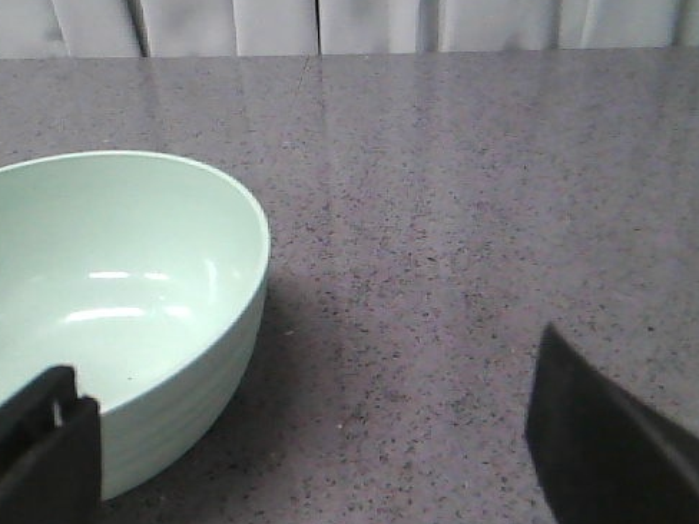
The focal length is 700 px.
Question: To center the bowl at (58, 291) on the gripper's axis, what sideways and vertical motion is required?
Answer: Left by 13.9 centimeters; down by 10.9 centimeters.

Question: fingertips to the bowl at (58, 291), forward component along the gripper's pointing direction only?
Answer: 26.1 centimeters.

